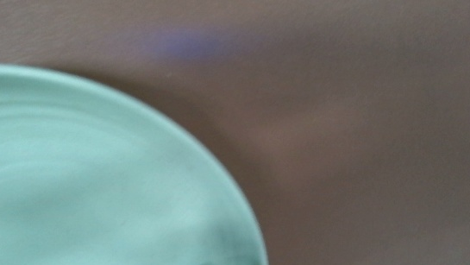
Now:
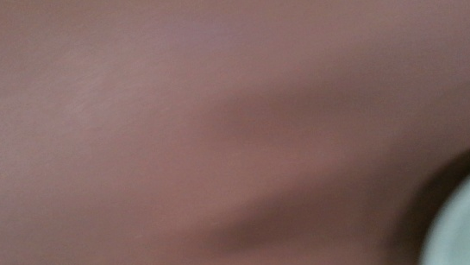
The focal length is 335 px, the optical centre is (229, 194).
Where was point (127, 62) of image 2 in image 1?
out of view
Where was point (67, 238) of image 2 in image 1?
out of view
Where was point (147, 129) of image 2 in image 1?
out of view
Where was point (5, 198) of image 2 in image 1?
out of view
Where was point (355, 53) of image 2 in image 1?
out of view
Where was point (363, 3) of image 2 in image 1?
out of view
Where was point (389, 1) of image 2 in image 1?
out of view
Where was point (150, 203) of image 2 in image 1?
out of view
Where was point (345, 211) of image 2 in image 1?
out of view
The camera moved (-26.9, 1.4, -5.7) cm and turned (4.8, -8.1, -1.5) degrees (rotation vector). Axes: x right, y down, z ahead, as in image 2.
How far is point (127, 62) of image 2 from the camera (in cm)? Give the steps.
Match in image 1: out of view, so can't triangulate
Depth: about 20.1 cm
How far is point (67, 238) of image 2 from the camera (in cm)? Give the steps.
Match in image 1: out of view, so can't triangulate
Depth: about 23.8 cm
